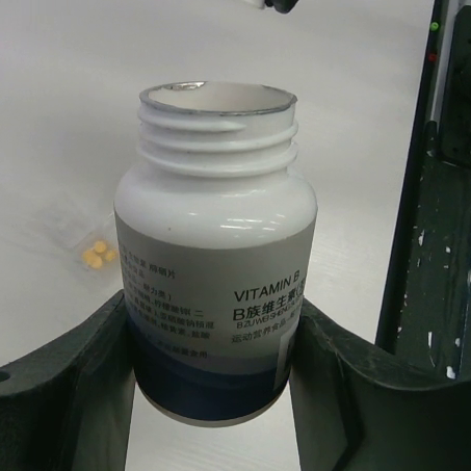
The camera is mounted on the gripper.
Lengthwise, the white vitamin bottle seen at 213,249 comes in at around 91 mm.
